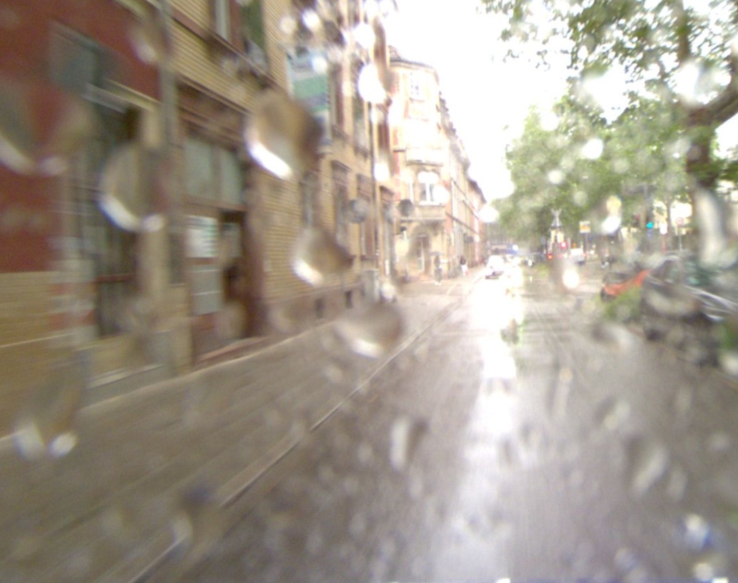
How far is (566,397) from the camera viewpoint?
854 centimetres

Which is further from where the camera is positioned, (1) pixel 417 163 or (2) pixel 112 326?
(1) pixel 417 163

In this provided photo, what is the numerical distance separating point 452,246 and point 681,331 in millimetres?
41590

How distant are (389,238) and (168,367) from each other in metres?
16.6

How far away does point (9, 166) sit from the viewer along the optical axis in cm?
648

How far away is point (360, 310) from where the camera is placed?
1861cm

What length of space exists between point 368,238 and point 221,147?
10.8m

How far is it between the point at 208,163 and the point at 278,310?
308 centimetres

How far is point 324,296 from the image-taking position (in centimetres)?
1547

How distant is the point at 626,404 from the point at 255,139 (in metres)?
7.68

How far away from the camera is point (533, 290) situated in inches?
1610

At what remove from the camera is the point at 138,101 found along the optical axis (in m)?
8.42

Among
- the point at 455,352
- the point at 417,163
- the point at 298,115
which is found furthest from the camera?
the point at 417,163

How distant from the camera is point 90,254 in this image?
7896 millimetres

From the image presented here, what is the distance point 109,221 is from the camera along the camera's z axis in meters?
8.20

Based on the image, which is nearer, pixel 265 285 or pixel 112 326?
pixel 112 326

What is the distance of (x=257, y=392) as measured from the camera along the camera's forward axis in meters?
8.69

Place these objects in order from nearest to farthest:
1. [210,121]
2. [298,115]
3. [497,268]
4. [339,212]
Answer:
[210,121] < [298,115] < [339,212] < [497,268]

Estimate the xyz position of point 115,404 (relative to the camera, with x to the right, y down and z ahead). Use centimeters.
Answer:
(-259, 120, 780)

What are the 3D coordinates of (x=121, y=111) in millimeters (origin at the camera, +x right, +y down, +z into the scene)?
(-2714, -2119, 8148)

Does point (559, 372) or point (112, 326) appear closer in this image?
point (112, 326)

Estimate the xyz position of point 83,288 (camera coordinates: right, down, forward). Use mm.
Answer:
(-2899, -56, 7714)

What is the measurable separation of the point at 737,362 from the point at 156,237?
7.17 metres
